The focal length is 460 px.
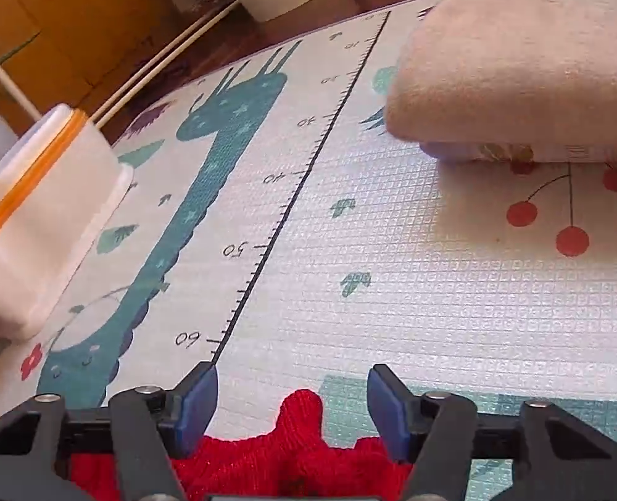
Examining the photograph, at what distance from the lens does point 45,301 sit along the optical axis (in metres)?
0.60

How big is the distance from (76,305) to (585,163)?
0.60 meters

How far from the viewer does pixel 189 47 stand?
1.34 m

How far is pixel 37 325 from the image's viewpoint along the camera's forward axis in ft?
1.92

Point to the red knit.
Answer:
[298,434]

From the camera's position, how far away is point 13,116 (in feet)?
3.38

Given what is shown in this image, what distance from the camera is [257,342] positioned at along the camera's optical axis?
1.139 feet

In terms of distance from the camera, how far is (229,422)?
1.012ft

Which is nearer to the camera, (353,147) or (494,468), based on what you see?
(494,468)

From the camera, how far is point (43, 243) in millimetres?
613

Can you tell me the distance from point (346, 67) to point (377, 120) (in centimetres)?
18.2

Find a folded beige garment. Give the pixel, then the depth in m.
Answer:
(558,64), 0.235 m

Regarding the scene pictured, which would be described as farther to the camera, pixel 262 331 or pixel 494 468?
pixel 262 331

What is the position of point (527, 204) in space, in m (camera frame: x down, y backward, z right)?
(-0.033, -0.300, 0.156)

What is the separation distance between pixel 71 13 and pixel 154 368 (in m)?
1.39

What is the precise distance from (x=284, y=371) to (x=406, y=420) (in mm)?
235

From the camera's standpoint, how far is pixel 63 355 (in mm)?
496

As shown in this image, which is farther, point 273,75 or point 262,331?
point 273,75

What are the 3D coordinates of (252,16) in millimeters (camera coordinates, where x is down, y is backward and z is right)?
(-677, -1199, -158)
